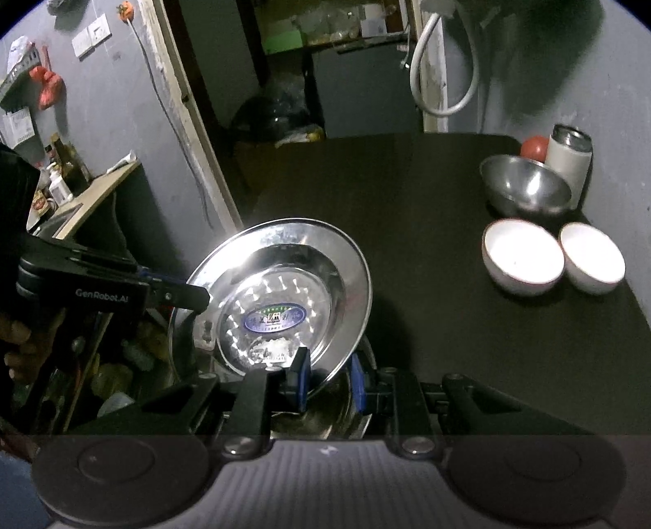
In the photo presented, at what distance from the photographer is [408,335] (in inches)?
9.54

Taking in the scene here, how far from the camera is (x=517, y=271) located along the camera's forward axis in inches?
10.12

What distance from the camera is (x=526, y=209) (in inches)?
10.54

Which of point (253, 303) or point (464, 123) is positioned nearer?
point (253, 303)

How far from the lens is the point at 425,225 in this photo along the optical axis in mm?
337

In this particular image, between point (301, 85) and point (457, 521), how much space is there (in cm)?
192.2

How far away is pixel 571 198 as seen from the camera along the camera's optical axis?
0.25 m

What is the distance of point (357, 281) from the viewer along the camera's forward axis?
0.18 meters

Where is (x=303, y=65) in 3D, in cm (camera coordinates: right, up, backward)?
(-13.6, 122.6, -155.6)

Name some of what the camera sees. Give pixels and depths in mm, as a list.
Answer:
- steel bowl (526, 187): 320 mm

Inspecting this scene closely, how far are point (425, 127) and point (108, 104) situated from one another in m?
1.04

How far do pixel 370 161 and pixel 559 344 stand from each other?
0.39 metres

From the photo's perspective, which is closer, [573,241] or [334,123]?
[573,241]

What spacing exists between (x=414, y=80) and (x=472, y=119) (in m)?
0.26

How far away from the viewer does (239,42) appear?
1.48 m

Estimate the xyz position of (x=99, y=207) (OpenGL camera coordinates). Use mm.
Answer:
(-794, 212, -825)

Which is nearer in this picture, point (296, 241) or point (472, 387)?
point (472, 387)

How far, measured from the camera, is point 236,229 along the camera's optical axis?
3.628 ft
